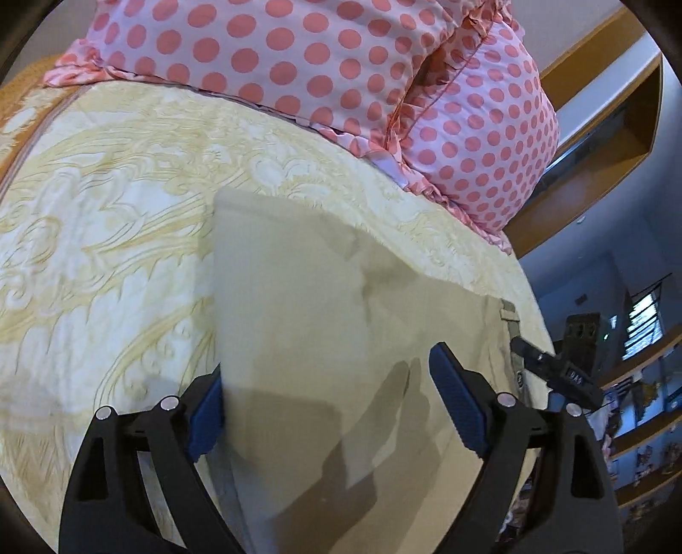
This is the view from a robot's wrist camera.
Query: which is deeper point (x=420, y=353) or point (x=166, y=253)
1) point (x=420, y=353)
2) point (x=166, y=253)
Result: 1
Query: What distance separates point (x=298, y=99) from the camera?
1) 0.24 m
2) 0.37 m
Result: 1
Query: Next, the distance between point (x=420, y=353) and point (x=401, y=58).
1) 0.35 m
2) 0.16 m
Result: 1
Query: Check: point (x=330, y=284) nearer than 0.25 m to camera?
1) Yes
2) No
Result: 1
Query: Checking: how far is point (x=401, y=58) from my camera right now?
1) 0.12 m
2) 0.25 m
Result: 2
